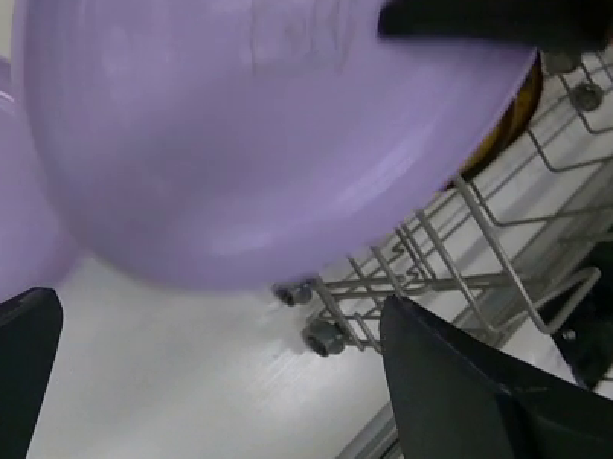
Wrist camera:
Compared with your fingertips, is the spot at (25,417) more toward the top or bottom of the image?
Bottom
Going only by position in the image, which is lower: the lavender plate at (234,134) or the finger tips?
The finger tips
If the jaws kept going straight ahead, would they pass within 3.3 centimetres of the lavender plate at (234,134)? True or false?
True
